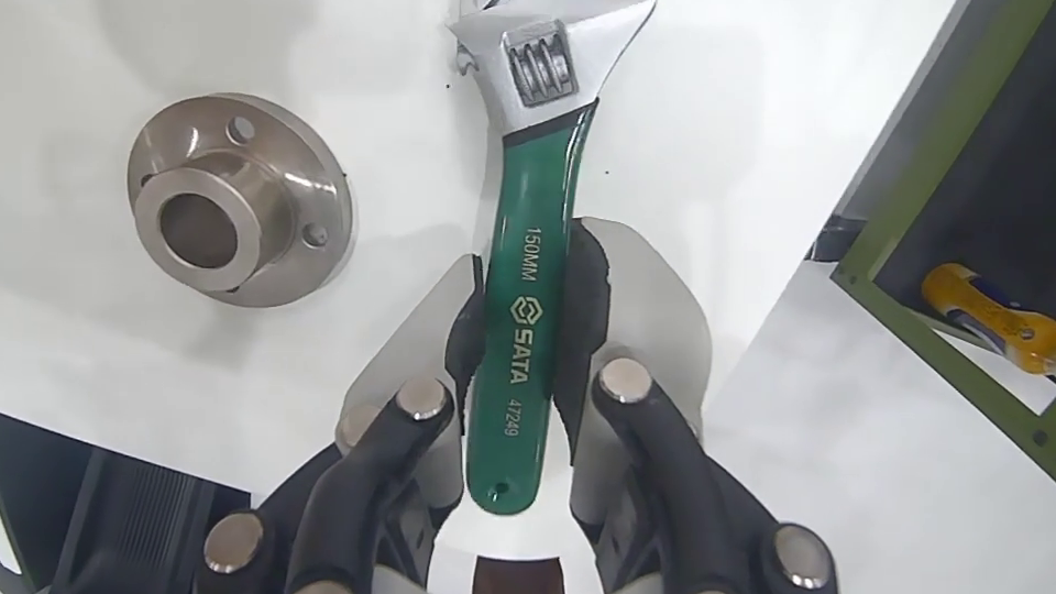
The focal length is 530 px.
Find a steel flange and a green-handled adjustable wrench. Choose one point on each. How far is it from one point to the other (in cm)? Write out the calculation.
Steel flange: pixel (239, 211), depth: about 11.9 cm
Green-handled adjustable wrench: pixel (552, 57), depth: about 11.0 cm
Gap across the image: about 7.7 cm
Depth gap = 11.9 - 11.0 = 0.9 cm
Distance = sqrt(gap across the image^2 + depth gap^2) = sqrt(7.7^2 + 0.9^2) = 7.8 cm
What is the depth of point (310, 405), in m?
0.171
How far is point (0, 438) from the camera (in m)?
0.557
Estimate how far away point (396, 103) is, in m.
0.129
